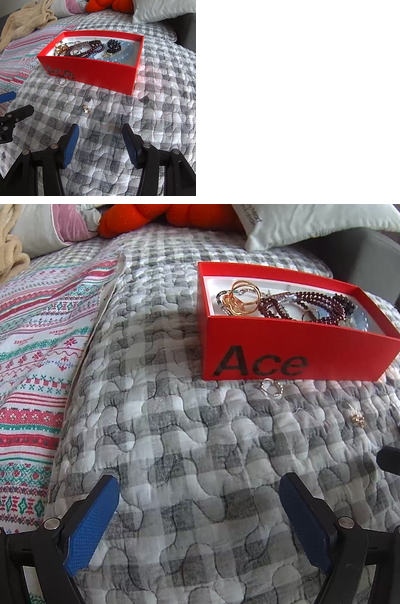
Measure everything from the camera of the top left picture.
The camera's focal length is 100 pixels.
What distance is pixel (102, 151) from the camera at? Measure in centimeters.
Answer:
11.7 cm
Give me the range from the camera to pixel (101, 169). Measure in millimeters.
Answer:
104 mm
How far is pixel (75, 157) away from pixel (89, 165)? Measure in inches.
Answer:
0.9 in
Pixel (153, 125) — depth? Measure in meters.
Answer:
0.123 m
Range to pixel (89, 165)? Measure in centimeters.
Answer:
10.9 cm
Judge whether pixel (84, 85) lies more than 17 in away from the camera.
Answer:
No
